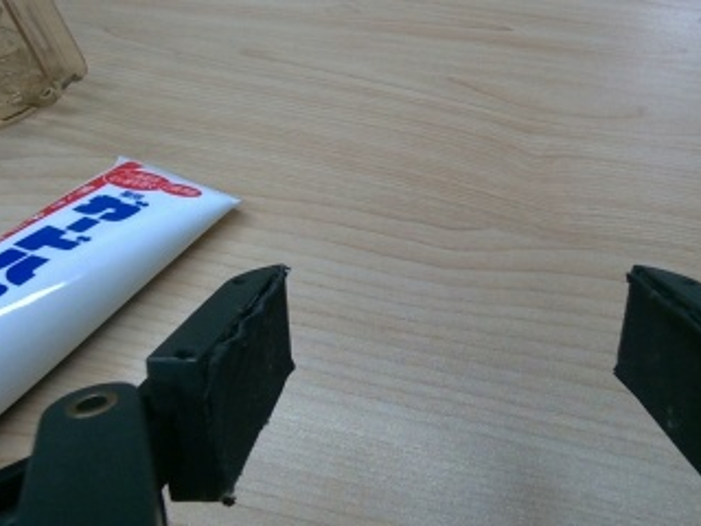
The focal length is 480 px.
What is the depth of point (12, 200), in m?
0.20
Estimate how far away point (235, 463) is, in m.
0.07
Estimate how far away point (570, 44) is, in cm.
26.2
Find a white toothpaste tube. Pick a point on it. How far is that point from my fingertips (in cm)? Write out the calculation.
Where the fingertips would meet: pixel (450, 299), depth ≈ 11.2 cm
White toothpaste tube: pixel (38, 290), depth ≈ 14.1 cm
Ahead = object depth - fingertip depth = 14.1 - 11.2 = 2.9 cm
Right of the fingertips ≈ -12.1 cm
Down from the fingertips ≈ 0.0 cm
Distance = √(ahead² + right² + down²) = √(2.9² + (-12.1)² + 0.0²) = 12.4 cm
